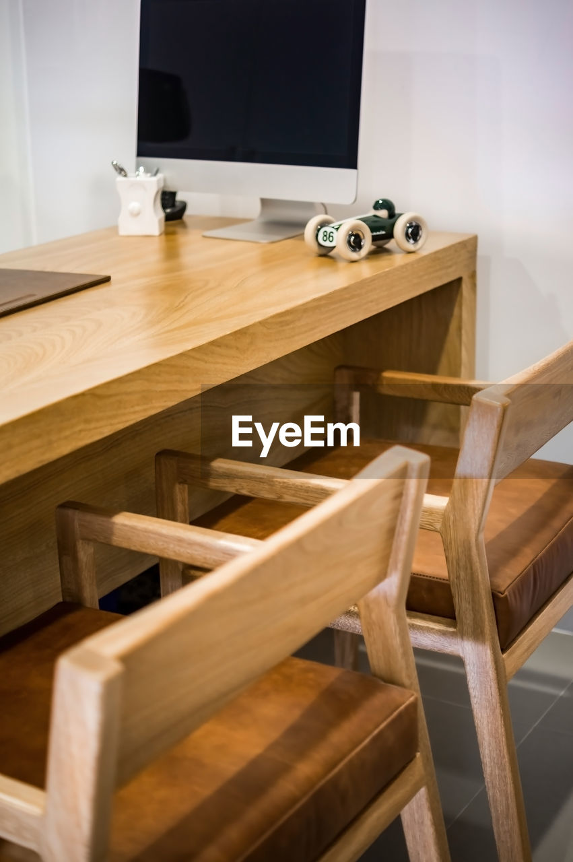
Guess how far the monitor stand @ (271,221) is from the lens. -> 240.2 cm, roughly.
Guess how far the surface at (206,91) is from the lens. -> 231.7 cm, roughly.
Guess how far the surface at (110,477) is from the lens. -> 210.7 cm, roughly.
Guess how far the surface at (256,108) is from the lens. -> 227.1 cm, roughly.
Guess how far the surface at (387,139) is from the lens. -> 245.8 cm, roughly.
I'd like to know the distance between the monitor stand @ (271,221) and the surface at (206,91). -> Roughly 23.3 cm in a straight line.
